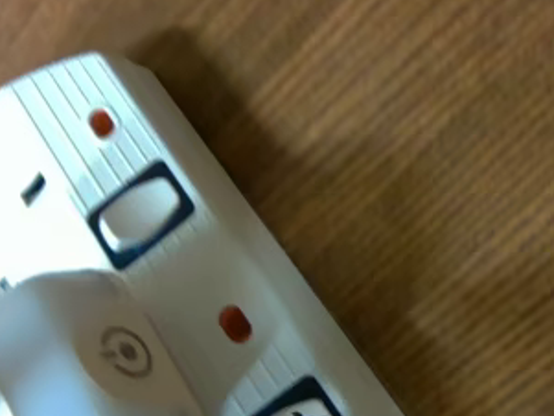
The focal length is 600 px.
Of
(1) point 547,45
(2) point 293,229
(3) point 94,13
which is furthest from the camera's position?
(3) point 94,13

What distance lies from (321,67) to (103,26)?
0.219 feet

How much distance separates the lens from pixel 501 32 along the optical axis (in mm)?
110

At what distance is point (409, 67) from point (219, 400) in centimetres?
7.4

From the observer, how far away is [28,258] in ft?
0.443

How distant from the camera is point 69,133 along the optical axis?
13.5cm

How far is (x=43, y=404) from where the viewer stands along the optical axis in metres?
0.085

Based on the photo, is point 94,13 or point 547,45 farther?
point 94,13

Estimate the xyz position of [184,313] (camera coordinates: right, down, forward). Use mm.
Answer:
(-17, 20, 115)

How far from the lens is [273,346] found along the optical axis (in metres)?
0.110

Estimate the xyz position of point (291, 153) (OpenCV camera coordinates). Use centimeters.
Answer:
(0.3, -1.2, 13.1)

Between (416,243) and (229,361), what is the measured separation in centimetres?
4.3

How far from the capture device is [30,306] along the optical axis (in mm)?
92

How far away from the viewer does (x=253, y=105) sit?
137 mm

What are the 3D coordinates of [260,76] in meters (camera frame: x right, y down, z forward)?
(-0.003, -0.030, 0.136)

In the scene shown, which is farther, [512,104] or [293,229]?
[293,229]

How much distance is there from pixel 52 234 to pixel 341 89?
0.070m

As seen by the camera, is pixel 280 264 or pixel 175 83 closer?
pixel 280 264

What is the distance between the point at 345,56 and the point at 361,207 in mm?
32

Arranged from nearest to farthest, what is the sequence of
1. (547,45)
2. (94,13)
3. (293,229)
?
(547,45)
(293,229)
(94,13)

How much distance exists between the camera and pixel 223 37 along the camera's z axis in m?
0.142

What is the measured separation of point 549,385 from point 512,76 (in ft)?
0.185

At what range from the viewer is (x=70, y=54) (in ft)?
0.551
